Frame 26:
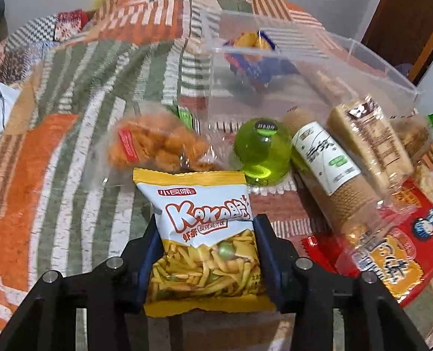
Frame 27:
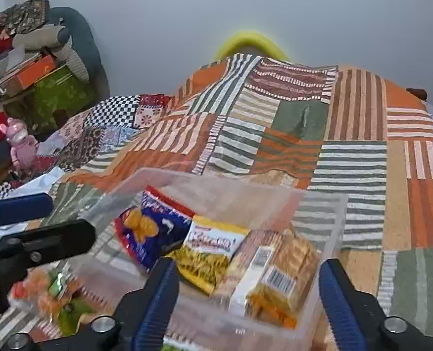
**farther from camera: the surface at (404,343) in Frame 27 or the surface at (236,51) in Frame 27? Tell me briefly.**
The surface at (236,51) in Frame 27, by depth.

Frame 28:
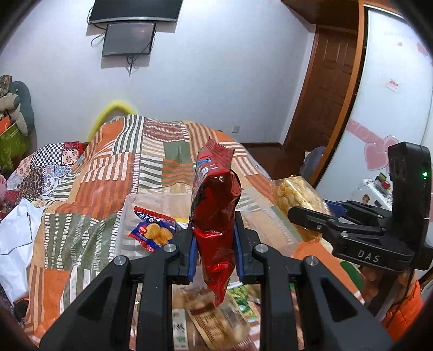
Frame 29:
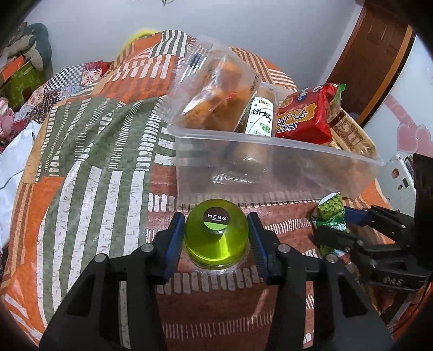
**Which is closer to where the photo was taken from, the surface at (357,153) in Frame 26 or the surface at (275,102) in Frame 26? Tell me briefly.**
I'd say the surface at (357,153) in Frame 26.

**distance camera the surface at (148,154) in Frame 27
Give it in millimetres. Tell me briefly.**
It's about 575 millimetres away.

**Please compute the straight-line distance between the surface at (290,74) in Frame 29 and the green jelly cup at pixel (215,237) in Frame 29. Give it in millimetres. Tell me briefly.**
It's about 2082 millimetres.

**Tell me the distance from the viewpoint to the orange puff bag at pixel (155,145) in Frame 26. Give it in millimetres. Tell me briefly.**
146 millimetres, roughly.

